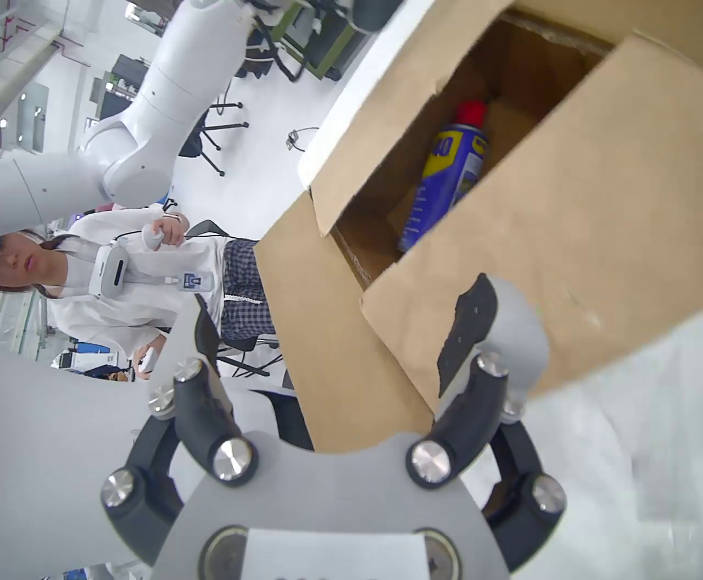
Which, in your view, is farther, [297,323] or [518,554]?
[297,323]

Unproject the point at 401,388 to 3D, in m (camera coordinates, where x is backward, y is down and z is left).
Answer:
(-0.208, 0.085, -0.050)

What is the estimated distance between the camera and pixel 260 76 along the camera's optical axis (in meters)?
2.254

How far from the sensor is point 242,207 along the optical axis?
7.237ft

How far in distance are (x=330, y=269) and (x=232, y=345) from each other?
2.960ft

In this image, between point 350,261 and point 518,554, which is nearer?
point 518,554

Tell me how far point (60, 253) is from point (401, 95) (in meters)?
0.966

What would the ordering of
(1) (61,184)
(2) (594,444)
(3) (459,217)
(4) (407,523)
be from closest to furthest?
(4) (407,523), (3) (459,217), (2) (594,444), (1) (61,184)

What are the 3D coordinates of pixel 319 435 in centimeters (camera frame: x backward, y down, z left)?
(-25.4, 14.9, 1.9)

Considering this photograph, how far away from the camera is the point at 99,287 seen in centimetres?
71.4

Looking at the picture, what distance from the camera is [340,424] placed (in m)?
0.240

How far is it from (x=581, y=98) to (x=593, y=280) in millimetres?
101

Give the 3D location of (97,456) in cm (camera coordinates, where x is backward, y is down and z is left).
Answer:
(-25.3, 17.9, 24.8)

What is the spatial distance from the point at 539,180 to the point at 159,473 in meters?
0.215

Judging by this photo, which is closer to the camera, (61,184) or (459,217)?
(459,217)

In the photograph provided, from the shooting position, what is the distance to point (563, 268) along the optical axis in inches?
5.40

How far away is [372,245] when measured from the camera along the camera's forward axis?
1.066ft

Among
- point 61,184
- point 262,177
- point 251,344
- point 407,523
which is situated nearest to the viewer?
point 407,523

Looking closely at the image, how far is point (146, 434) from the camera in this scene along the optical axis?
0.241ft

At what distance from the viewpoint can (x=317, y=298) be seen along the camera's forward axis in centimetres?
28.5

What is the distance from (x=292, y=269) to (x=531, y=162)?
25.0 cm

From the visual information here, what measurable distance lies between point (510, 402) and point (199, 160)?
3.851 meters

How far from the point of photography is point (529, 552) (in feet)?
0.170
